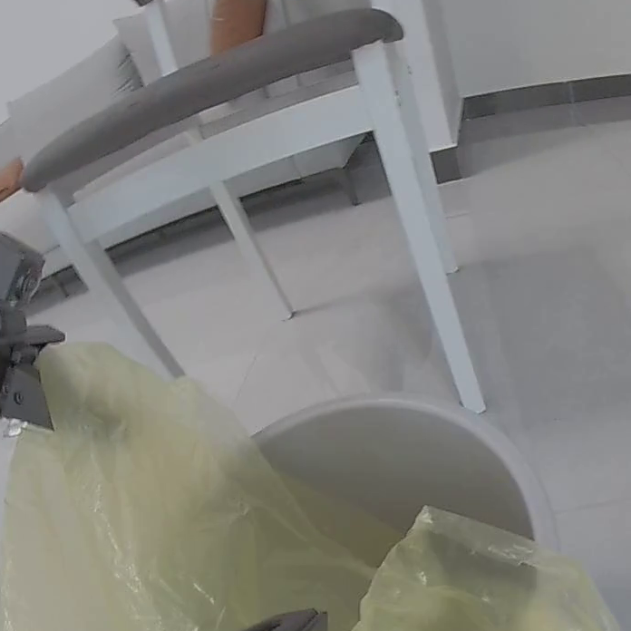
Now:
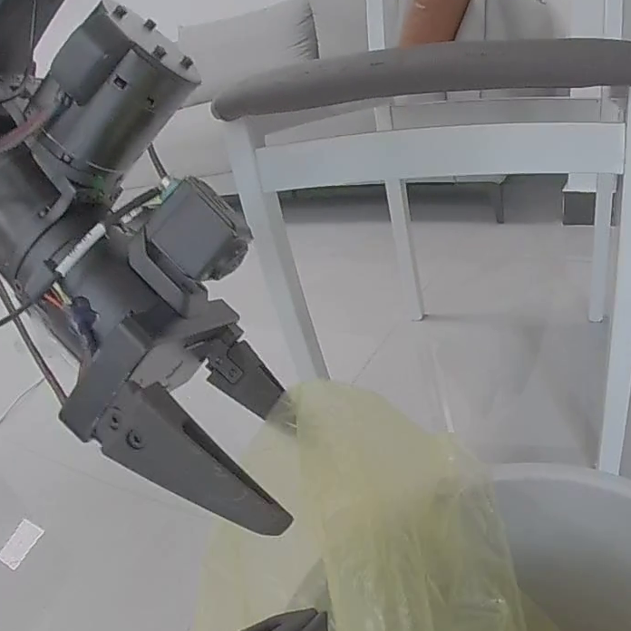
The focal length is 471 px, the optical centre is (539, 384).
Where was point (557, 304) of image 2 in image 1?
[416, 267]
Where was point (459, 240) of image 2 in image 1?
[319, 233]
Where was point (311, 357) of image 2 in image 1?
[175, 379]
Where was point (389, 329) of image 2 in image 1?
[264, 336]
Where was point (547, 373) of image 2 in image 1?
[412, 334]
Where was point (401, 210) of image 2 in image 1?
[238, 220]
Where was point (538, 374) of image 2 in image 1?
[405, 337]
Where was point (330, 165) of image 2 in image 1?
[129, 202]
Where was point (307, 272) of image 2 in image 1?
[182, 306]
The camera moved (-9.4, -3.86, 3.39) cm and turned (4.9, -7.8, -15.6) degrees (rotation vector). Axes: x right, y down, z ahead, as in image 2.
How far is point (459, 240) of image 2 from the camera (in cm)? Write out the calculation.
In image 1: (319, 233)
Lens distortion: too large to triangulate
Estimated depth: about 120.0 cm
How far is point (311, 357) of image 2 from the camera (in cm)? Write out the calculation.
In image 1: (175, 379)
Lens distortion: too large to triangulate
Estimated depth: about 48.0 cm
